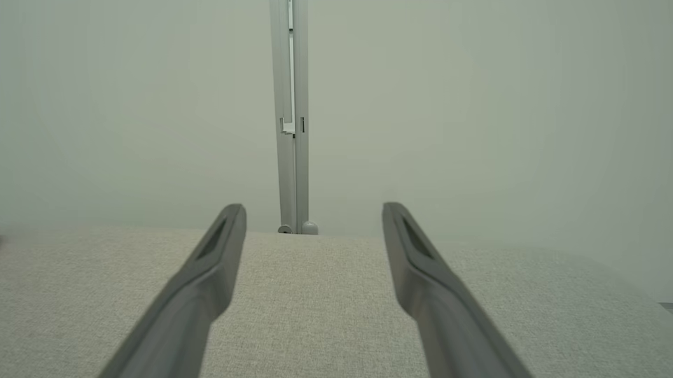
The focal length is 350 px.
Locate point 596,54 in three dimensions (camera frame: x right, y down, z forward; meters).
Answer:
(0.506, -0.262, 0.708)

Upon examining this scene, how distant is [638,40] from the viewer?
695mm

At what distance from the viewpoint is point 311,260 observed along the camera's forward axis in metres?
0.45

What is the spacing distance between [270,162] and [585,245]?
2.449 feet

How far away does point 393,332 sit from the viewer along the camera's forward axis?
0.33m

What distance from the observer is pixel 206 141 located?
0.79m

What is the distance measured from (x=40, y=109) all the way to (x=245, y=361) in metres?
0.90

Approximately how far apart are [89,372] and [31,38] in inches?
33.85

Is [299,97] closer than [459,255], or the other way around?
[459,255]

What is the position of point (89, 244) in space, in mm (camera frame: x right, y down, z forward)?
(-363, 83, 472)

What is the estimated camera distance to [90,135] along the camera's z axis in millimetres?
798

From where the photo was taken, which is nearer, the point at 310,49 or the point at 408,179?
the point at 310,49

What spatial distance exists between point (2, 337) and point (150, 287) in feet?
0.46

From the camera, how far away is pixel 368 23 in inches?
27.93

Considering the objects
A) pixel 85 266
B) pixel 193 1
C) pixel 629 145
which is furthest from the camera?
pixel 629 145

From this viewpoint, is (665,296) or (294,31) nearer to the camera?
(294,31)

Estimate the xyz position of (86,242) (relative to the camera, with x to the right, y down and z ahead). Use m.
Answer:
(-0.371, 0.080, 0.477)

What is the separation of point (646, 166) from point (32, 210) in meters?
1.51

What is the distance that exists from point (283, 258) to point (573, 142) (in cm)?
67.3

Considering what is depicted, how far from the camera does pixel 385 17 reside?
70.5cm

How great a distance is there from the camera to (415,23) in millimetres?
706

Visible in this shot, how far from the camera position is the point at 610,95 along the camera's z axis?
0.73m

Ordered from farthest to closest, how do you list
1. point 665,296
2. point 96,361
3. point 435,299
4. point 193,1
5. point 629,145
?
point 665,296, point 629,145, point 193,1, point 96,361, point 435,299
